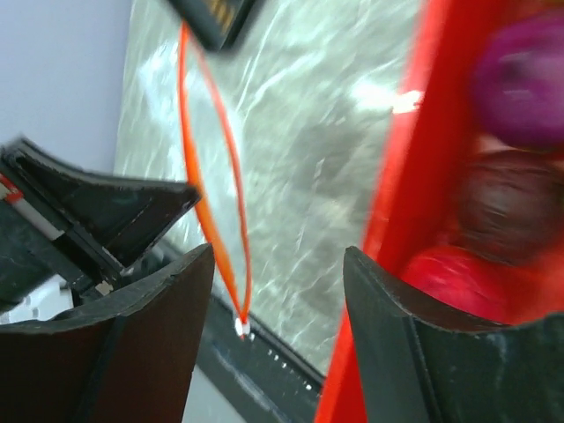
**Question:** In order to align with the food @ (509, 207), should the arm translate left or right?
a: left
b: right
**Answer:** b: right

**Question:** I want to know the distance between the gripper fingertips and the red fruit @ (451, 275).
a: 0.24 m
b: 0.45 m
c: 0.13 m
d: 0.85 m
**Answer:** c: 0.13 m

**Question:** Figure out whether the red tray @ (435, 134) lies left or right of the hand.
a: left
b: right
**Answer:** b: right

